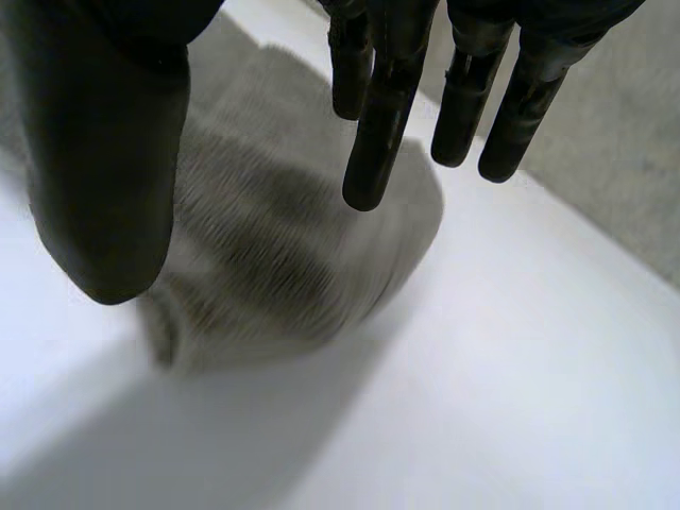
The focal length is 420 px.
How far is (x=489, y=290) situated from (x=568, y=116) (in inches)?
13.52

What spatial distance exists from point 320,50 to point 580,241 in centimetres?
47.2

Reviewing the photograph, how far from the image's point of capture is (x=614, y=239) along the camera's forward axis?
634mm

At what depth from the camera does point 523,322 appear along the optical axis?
430mm

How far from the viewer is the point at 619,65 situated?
0.559m

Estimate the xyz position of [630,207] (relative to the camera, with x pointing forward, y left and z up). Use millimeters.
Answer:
(608, -432, 64)

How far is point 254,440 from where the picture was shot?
0.256 metres

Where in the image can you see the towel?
[277,244]

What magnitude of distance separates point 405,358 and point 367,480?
101 millimetres

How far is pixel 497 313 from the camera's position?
1.387 feet

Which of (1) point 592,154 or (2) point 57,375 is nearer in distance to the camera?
(2) point 57,375

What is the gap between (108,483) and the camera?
0.709ft

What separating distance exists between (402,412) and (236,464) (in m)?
0.126

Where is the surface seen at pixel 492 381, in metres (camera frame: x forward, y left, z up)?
(0.364, -0.136, -0.114)

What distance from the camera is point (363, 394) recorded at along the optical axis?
30.6 cm

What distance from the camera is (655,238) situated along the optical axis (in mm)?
606

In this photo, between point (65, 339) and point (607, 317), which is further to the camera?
point (607, 317)

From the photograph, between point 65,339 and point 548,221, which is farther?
point 548,221
